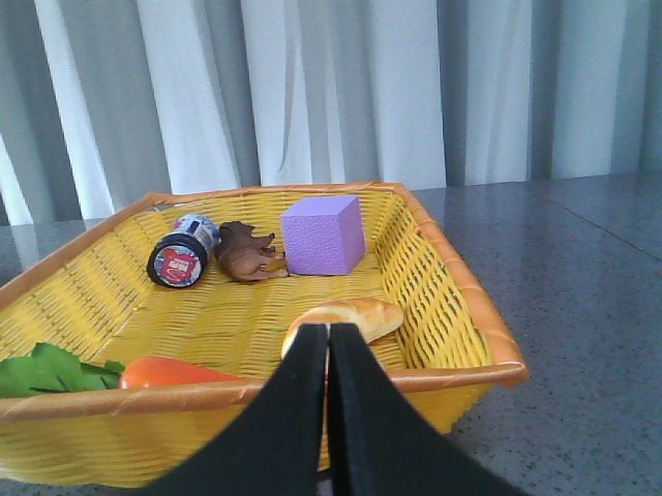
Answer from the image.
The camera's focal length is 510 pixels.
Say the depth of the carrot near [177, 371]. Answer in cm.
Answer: 26.4 cm
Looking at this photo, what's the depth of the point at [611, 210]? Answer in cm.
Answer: 61.6 cm
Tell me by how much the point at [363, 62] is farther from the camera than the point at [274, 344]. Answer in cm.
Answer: 36.3 cm
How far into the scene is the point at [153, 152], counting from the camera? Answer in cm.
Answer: 77.4 cm
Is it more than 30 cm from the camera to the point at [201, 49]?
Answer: yes
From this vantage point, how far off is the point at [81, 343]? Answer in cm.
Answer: 35.8 cm
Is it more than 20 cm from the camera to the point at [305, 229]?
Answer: yes
